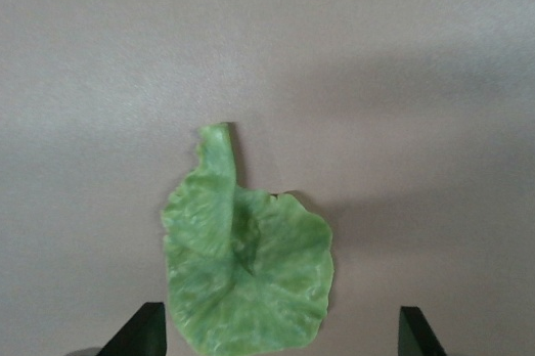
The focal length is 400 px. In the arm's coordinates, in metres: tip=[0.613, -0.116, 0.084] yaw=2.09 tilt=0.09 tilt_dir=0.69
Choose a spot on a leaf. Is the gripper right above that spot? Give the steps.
Leaf: at (249, 258)
Going straight down, the gripper lands at: (289, 255)
Offset right in the picture ≈ -0.025 m
Offset up in the picture ≈ -0.002 m
Picture right, in the arm's axes = (cos(yaw), sin(yaw)) = (cos(2.09), sin(2.09)) = (-0.496, 0.868)
Picture up, in the arm's axes = (-sin(yaw), cos(yaw)) = (-0.868, -0.496)
Move = offset right × picture right + offset up × picture up = -0.025 × (-0.496, 0.868) + (-0.002) × (-0.868, -0.496) = (0.014, -0.021) m
Target = tip + move = (0.613, -0.116) + (0.014, -0.021) = (0.627, -0.137) m
Length of the move = √(0.014² + (-0.021)²) = 0.025 m
Lined up (within 0.02 m)? 0.025 ≥ 0.02, so no
